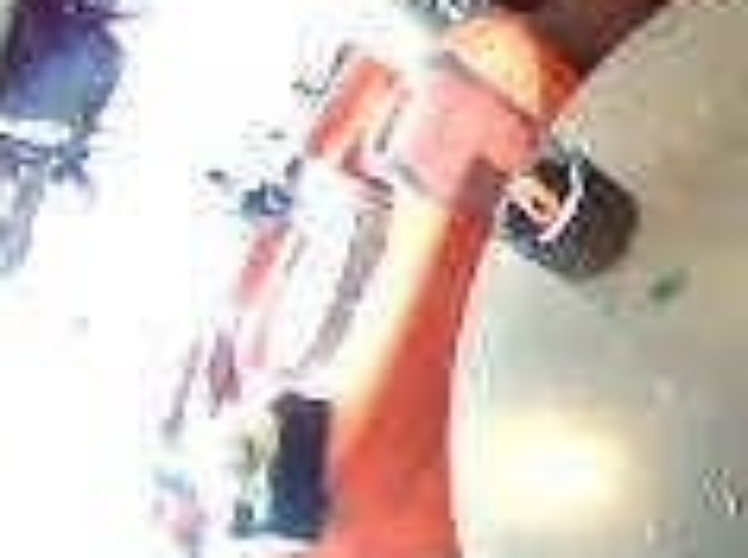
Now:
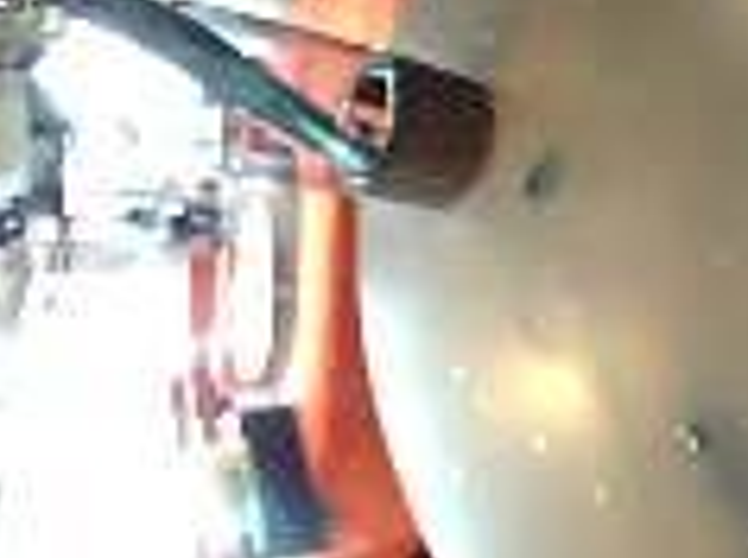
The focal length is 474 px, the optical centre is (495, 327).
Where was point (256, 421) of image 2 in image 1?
[296, 405]
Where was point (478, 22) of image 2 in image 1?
[647, 145]
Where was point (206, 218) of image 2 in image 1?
[279, 203]
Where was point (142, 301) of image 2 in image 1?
[192, 256]
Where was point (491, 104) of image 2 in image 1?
[637, 214]
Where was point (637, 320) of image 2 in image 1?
[715, 414]
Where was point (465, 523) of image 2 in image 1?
[510, 542]
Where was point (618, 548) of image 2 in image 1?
out of view
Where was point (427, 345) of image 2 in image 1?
[522, 388]
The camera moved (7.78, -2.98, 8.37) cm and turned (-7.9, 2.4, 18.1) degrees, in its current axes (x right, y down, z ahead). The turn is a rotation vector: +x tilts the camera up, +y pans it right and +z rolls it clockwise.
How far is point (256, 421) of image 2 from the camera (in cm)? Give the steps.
Match in image 1: (296, 405)
Lens distortion: too large to triangulate
Depth by eye ≈ 105.7 cm
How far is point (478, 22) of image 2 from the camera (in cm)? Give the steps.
Match in image 1: (647, 145)
Lens distortion: too large to triangulate
Depth by eye ≈ 37.7 cm
